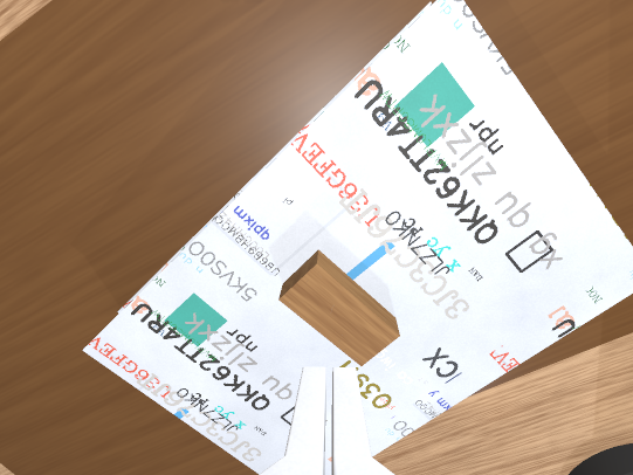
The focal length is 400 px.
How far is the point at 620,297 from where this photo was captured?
6.76 inches

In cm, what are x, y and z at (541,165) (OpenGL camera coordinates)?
(8.6, 2.7, -15.3)

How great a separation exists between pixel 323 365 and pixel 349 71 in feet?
0.440

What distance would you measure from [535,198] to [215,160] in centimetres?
14.0

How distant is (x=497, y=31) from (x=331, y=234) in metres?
0.109

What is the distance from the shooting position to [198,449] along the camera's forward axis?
26.5 cm

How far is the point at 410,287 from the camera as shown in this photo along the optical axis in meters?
0.175

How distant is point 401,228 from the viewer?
165 millimetres

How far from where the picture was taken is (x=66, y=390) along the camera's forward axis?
250 mm

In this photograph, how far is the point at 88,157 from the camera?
0.196m

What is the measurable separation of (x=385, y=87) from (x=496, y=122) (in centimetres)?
4.3

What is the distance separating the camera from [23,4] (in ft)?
0.573

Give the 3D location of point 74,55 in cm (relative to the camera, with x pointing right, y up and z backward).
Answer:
(-10.3, 7.7, -18.0)

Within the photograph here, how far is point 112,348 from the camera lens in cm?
19.4
